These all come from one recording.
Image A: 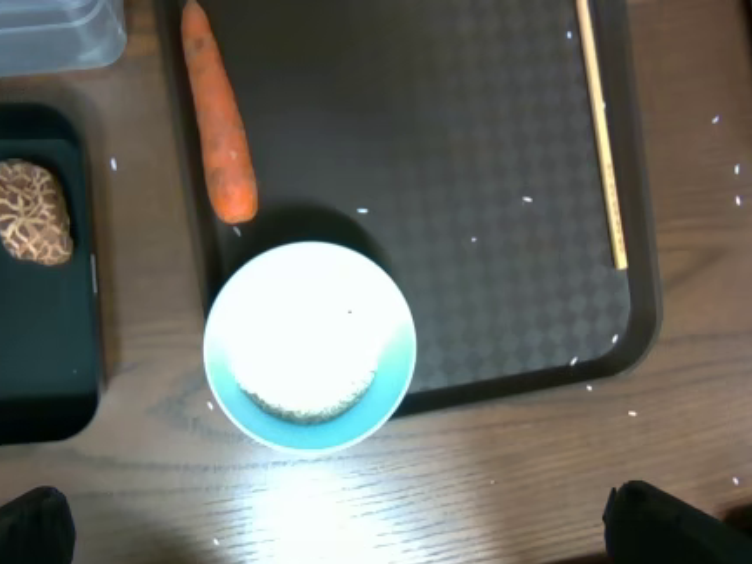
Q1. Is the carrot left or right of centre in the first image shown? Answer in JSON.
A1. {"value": "left"}

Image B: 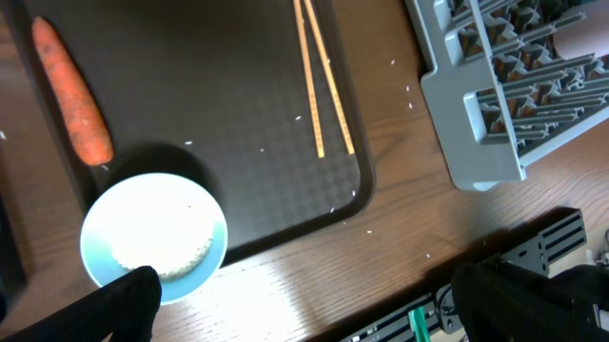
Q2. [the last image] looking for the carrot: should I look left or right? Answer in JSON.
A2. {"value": "left"}

